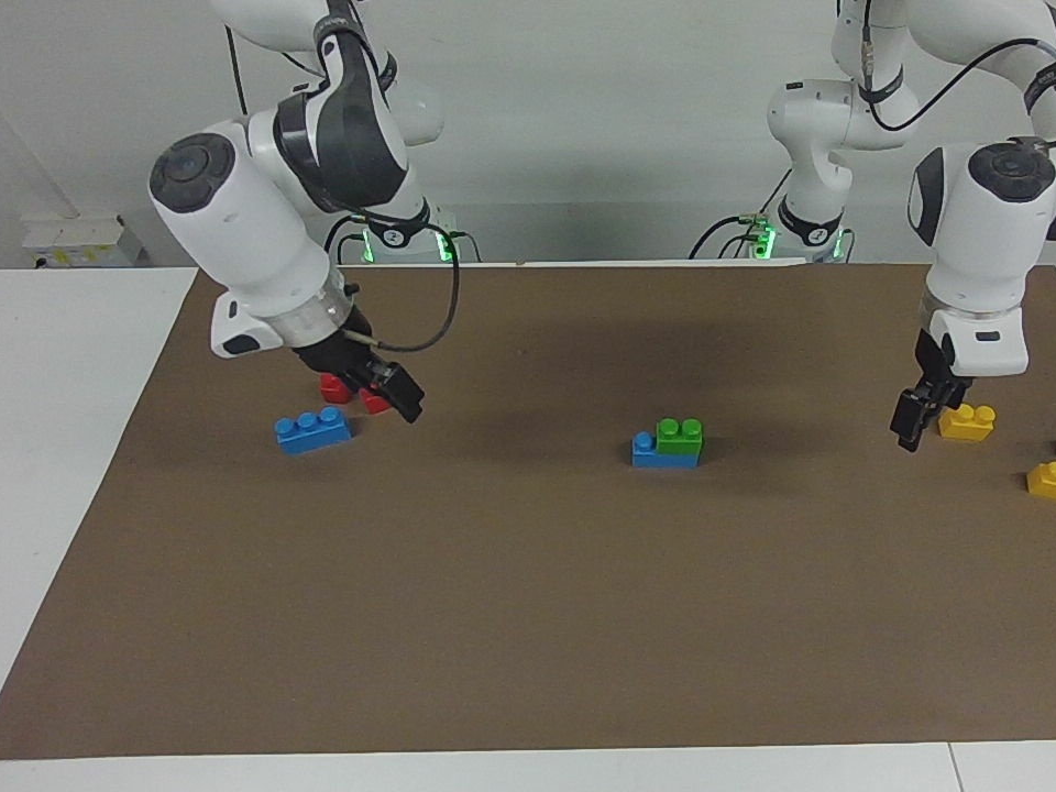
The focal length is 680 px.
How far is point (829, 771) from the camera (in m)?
0.77
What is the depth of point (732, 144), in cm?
177.1
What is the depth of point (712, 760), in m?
0.78
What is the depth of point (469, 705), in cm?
80.8
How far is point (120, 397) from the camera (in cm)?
105.3
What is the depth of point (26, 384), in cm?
106.3
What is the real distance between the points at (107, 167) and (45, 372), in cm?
94.9
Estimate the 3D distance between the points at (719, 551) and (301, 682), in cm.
55.2
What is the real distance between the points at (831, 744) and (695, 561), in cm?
26.4
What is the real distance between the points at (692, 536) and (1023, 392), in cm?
61.0
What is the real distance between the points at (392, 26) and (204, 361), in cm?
87.3
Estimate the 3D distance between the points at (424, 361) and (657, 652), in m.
0.59
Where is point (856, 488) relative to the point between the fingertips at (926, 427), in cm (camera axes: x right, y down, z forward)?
-2.6, 9.7, 16.5
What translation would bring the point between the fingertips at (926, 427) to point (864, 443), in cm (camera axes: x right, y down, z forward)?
0.1, 3.5, 20.6
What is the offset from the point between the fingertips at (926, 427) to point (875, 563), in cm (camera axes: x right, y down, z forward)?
-2.4, 19.0, 10.0
